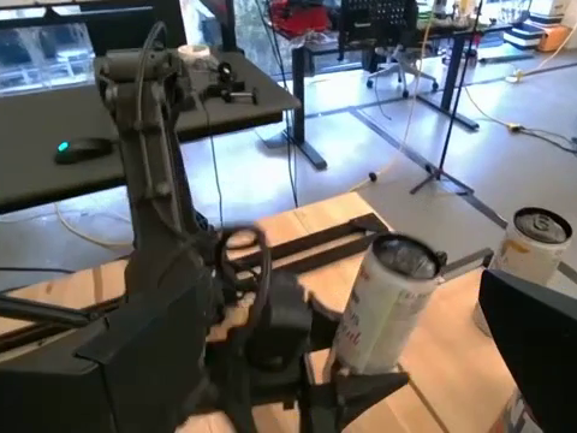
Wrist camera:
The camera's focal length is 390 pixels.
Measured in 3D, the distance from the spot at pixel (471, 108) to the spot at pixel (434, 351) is 3484mm.
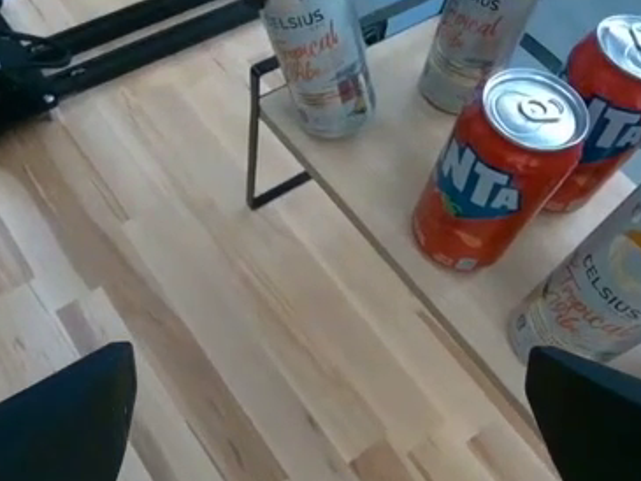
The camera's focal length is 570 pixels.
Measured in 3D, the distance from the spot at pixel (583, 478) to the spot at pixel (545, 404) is 14mm.
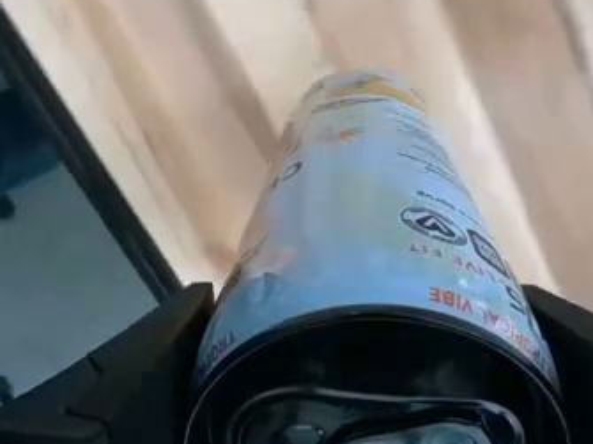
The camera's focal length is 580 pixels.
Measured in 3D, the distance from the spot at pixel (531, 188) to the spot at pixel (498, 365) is 195mm.
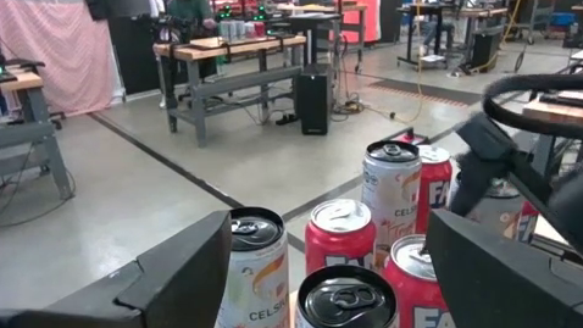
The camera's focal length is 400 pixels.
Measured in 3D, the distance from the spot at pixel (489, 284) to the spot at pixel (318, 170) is 2960mm.
